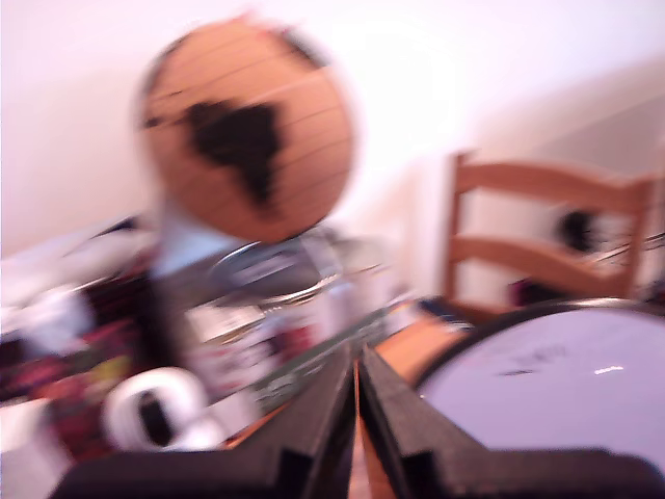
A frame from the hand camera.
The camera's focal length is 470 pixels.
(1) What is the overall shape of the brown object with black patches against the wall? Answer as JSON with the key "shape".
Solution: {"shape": "round"}
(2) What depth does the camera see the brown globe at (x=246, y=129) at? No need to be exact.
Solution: 449 mm
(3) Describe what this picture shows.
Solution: A blurry, tilted view past dark gripper fingers shows a brown globe with black land shapes above a cluttered surface, with a wooden chair and a round, pale surface with a dark rim on the right.
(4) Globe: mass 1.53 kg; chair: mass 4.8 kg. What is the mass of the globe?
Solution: The globe has a mass of 1.53 kg.
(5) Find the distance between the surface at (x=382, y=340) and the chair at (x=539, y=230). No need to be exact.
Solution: 780 mm
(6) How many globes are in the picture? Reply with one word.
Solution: One
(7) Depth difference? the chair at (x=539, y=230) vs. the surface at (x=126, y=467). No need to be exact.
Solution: 1199 mm
